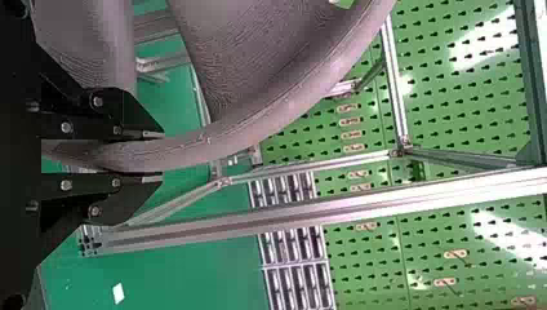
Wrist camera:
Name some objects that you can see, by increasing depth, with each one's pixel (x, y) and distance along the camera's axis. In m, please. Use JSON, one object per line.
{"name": "silver metal rack", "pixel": [525, 175], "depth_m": 0.215}
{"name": "aluminum frame", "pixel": [512, 182], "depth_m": 0.218}
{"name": "aluminum frame", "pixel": [468, 162], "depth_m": 0.331}
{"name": "aluminum frame", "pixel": [154, 65], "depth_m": 0.399}
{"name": "aluminum frame", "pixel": [388, 41], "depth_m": 0.575}
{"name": "aluminum frame", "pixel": [216, 167], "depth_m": 0.648}
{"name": "silver metal rack", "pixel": [296, 265], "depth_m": 0.932}
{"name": "green perforated metal panel", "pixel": [462, 82], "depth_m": 0.975}
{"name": "aluminum frame", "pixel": [343, 88], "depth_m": 0.992}

